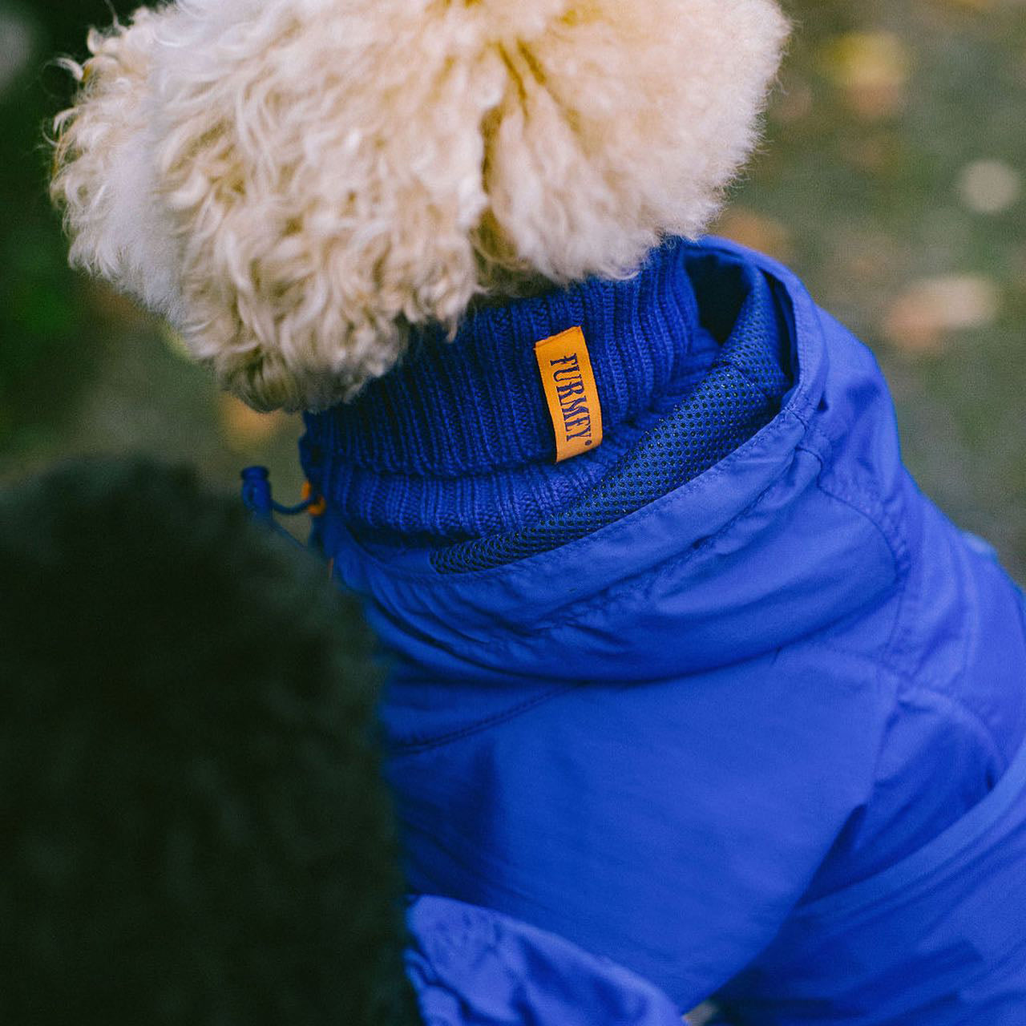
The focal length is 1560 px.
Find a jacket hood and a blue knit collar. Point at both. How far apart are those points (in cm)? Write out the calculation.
Jacket hood: pixel (675, 544), depth: about 43.7 cm
Blue knit collar: pixel (498, 406), depth: about 44.6 cm
Offset across the image: about 6.3 cm
Depth offset = 44.6 - 43.7 = 0.9 cm
Distance = sqrt(offset across the image^2 + depth offset^2) = sqrt(6.3^2 + 0.9^2) = 6.4 cm
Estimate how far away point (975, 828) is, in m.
0.473
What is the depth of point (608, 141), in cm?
40.2
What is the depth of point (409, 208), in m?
0.399
